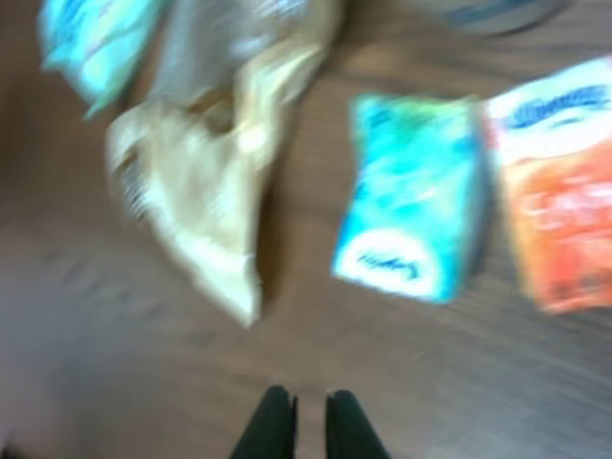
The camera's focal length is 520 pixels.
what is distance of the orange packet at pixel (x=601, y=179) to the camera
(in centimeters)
15.1 centimeters.
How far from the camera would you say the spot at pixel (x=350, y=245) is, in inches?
7.9 inches.
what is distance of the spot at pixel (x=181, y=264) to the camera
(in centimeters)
31.4 centimeters.
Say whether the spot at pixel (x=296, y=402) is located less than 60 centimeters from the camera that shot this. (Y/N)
Y.
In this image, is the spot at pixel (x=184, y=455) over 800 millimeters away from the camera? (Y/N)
N.
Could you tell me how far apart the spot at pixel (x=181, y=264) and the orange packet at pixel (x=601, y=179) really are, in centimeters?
23.3 centimeters.
